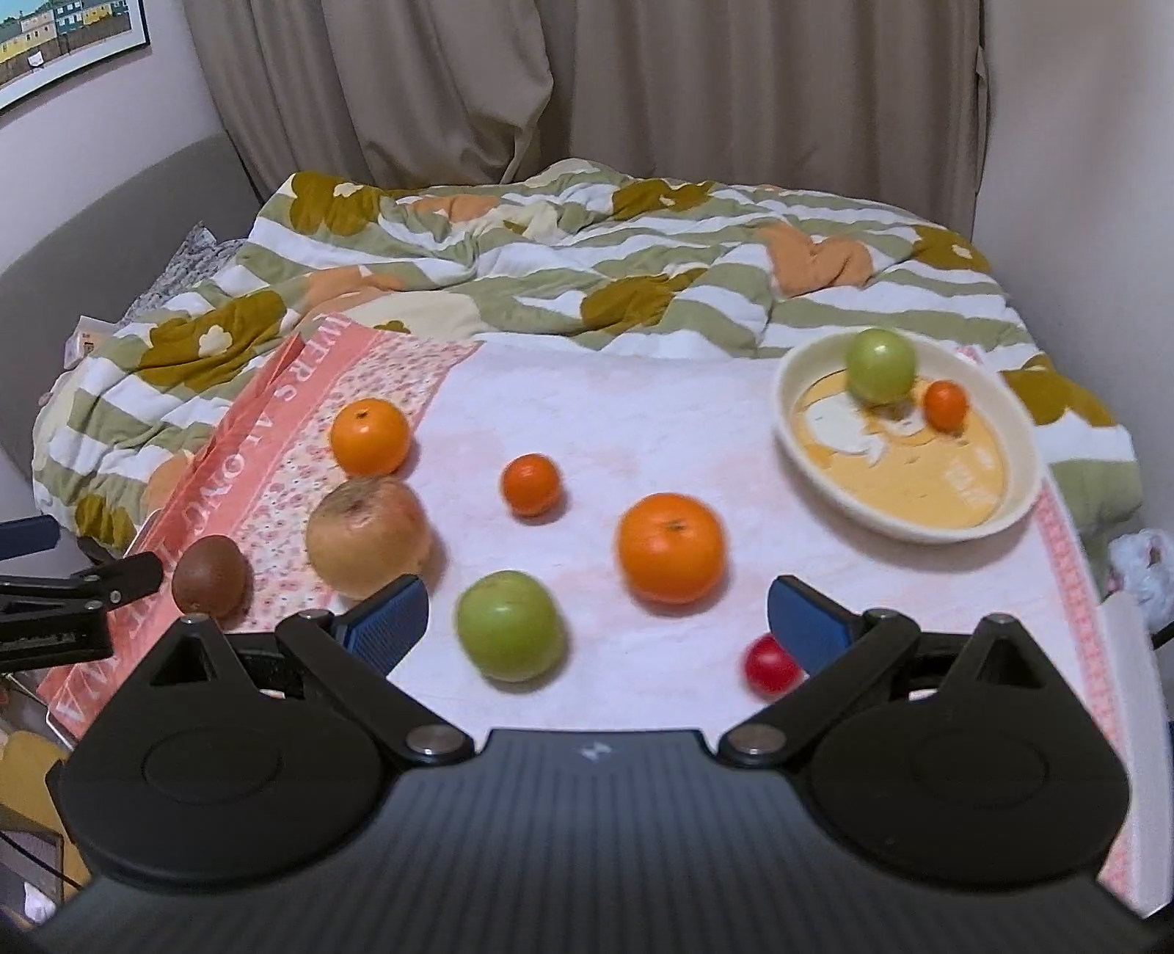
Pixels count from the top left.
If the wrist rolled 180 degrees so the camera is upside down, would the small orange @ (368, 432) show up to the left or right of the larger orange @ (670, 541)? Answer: right
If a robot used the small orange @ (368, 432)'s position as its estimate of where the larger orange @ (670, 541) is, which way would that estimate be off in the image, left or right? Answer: left
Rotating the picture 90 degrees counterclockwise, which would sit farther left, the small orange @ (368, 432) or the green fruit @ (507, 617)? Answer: the small orange
